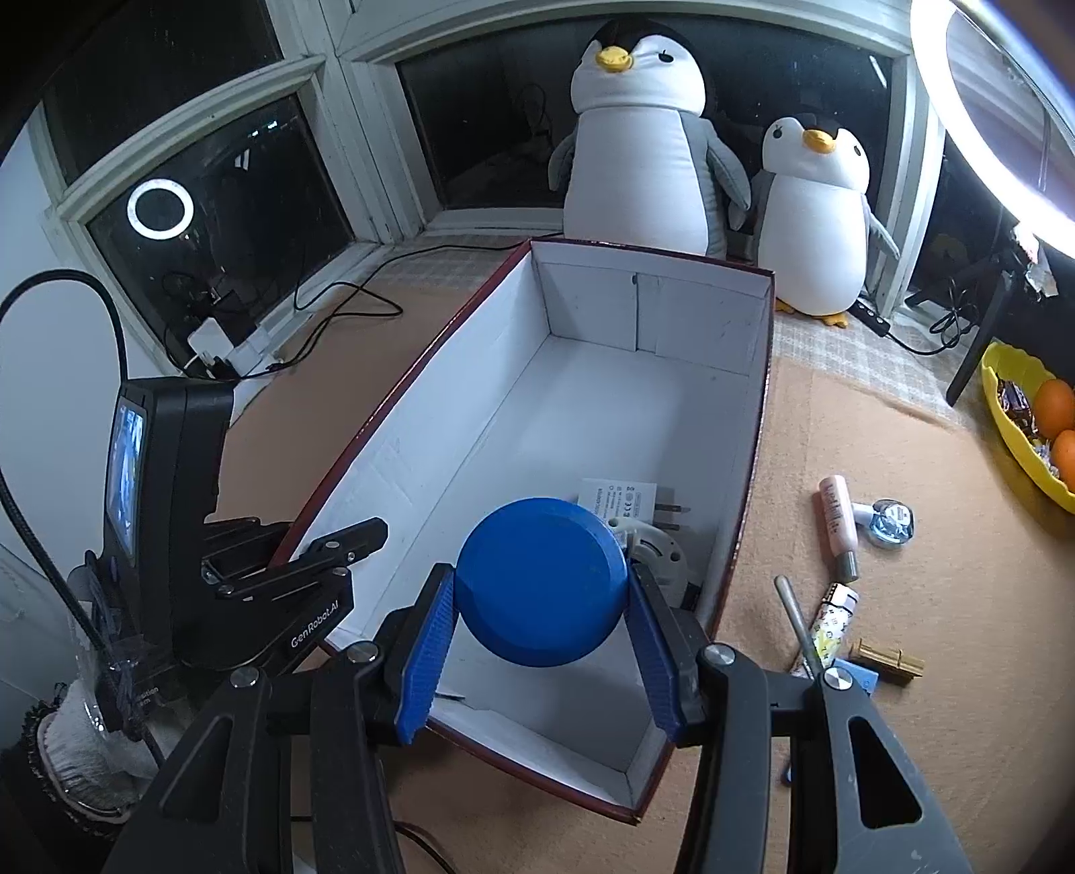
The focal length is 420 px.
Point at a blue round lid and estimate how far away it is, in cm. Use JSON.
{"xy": [539, 571], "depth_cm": 11.1}
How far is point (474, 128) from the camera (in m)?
0.45
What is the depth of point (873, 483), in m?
0.24
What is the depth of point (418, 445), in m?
0.26
